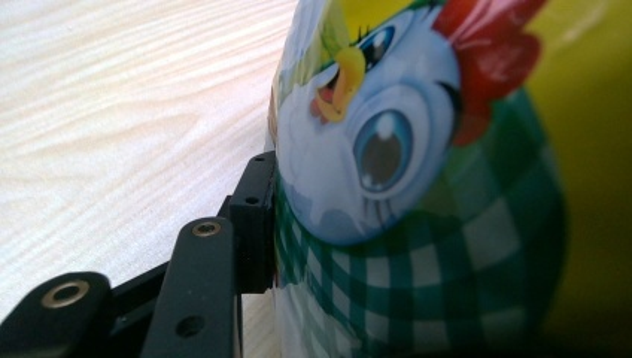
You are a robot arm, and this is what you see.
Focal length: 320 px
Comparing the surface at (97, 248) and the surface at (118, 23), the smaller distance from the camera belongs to the surface at (97, 248).
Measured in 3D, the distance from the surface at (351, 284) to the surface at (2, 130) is 164 mm.
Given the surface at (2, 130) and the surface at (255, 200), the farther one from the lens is the surface at (2, 130).
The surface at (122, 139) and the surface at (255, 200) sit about 95 mm from each other.
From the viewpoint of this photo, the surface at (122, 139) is 149 mm away.
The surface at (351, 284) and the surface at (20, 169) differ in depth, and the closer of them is the surface at (351, 284).
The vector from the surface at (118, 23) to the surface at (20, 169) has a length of 112 mm.
